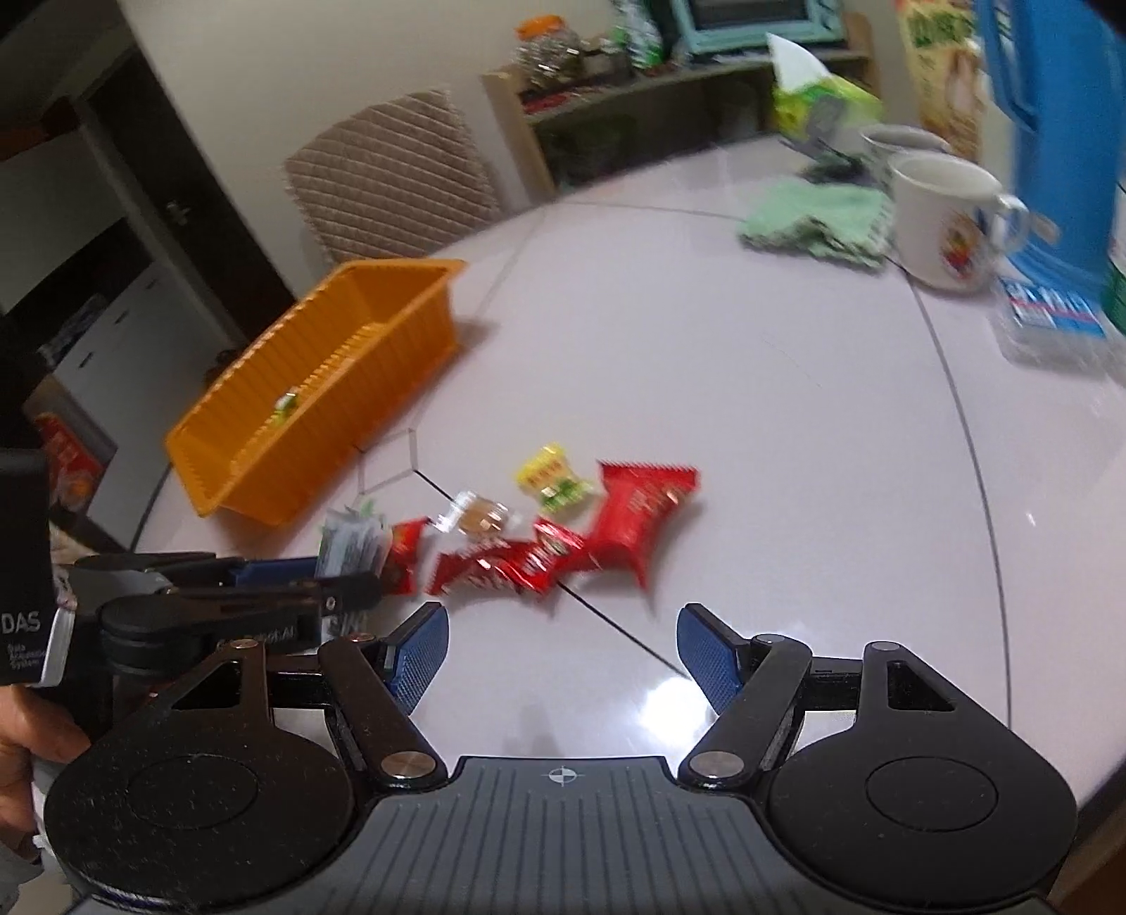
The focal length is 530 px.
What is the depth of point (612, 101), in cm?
114.3
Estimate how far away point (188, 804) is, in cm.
4.0
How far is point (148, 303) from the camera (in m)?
2.037
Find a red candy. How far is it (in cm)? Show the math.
Location: (396, 576)
Endpoints: (395, 595), (410, 520)
Size in the image = √((410 − 395)² + (595 − 520)²) = 76 px
Actual size ≈ 4.3 cm
Distance = focal length × actual size ÷ size in the image = 530 × 4.3 ÷ 76 = 30.0 cm
